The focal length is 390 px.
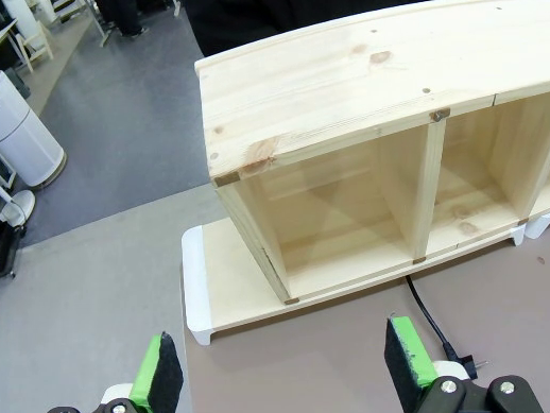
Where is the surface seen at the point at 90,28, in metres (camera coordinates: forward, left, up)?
(4.356, 2.479, 2.381)

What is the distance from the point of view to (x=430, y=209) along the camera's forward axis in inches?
16.89

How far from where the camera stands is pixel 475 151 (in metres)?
0.588

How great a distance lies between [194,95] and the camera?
8.427 feet

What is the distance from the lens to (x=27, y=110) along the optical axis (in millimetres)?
2110

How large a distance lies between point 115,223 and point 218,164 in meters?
1.878

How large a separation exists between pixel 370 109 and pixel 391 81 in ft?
0.151

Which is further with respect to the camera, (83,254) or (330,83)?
(83,254)

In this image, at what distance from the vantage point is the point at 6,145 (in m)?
2.071

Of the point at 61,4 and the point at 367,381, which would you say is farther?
the point at 61,4

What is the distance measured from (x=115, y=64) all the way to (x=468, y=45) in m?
3.626

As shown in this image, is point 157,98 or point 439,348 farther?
point 157,98

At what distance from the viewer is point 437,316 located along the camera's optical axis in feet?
1.704

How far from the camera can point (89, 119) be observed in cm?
278.5

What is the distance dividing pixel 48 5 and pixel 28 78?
1410mm

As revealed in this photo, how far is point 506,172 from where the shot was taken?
0.507 metres

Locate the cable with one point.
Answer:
(428, 315)

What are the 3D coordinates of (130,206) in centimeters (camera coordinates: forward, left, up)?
(204.9, 81.0, 0.4)
